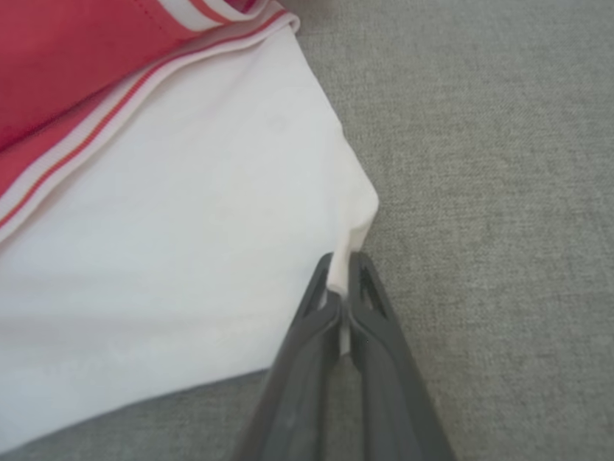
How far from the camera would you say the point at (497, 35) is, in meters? ~0.121 m.
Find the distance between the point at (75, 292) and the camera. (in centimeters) ~10.3 cm.
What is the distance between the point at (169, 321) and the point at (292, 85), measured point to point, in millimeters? ~80 mm.
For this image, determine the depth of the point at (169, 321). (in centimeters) ~9.6 cm.
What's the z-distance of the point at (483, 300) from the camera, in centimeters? ~8.1 cm.
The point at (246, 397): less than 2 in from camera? Nope.
